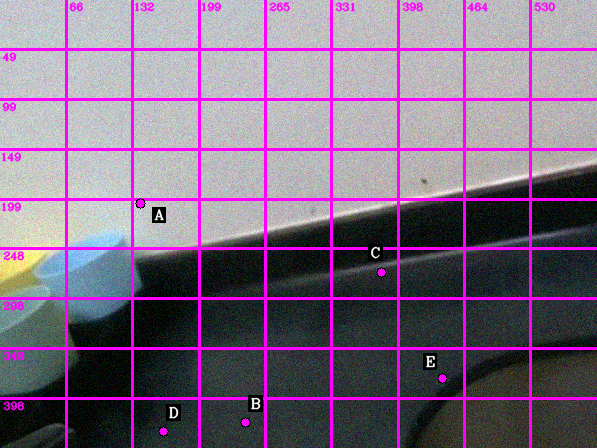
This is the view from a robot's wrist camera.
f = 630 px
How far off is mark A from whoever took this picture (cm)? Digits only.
58.9
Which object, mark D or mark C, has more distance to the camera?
mark C
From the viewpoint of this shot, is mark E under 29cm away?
No.
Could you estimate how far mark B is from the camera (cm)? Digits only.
40.5
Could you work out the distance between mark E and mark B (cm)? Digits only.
13.1
